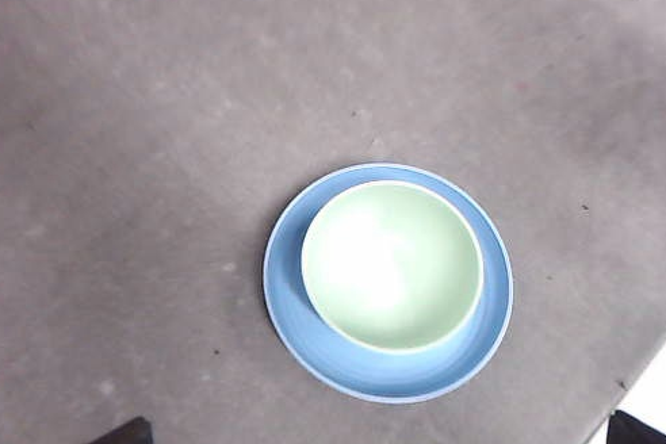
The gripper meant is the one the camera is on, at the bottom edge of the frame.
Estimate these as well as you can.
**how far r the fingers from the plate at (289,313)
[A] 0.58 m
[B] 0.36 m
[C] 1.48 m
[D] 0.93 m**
B

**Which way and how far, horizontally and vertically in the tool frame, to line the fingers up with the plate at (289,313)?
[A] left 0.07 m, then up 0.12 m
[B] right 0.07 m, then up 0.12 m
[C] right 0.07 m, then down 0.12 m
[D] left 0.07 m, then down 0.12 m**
D

